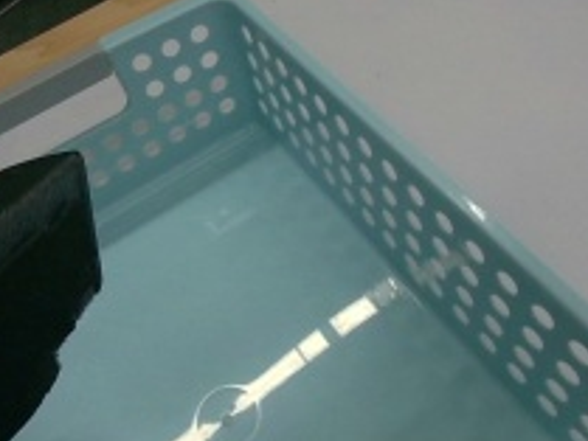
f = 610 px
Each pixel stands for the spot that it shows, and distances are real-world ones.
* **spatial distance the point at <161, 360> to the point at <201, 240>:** 0.062 meters
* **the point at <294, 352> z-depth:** 0.267 meters
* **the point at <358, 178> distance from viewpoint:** 0.258 meters
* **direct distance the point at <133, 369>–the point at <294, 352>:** 0.072 meters
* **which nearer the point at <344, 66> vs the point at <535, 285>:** the point at <535, 285>
